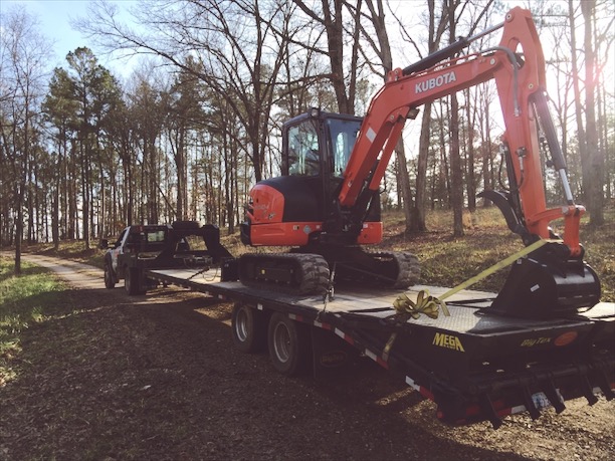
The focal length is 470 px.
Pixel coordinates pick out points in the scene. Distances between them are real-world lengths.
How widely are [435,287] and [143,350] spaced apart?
457 centimetres

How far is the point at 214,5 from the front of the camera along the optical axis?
59.6 feet

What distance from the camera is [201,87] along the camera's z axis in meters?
23.3

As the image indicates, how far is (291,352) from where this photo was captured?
225 inches

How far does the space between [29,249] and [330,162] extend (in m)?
49.2

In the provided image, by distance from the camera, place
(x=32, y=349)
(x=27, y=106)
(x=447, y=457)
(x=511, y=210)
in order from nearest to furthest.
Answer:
(x=447, y=457) → (x=511, y=210) → (x=32, y=349) → (x=27, y=106)

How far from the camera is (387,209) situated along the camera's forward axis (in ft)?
162

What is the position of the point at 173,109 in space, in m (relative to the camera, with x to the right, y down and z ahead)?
(-7.47, -6.72, 25.95)

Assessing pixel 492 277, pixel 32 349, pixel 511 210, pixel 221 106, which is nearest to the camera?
pixel 511 210

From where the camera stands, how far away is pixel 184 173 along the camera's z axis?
4216cm

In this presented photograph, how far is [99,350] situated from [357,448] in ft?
16.1

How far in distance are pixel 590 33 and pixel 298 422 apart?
53.3ft

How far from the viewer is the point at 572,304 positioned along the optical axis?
4066 millimetres

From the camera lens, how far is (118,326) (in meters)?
8.87

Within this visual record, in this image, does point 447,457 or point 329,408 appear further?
point 329,408

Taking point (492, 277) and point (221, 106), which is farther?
point (221, 106)

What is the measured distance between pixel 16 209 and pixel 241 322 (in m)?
18.5

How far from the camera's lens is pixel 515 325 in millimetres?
3855

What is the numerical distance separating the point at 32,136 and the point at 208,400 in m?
22.0

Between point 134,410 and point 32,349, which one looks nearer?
point 134,410

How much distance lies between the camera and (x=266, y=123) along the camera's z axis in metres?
20.6

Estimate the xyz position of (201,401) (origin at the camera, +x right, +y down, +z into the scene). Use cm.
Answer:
(-115, 186, 506)

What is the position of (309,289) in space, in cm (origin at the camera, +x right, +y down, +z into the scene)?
(2, 77, 607)
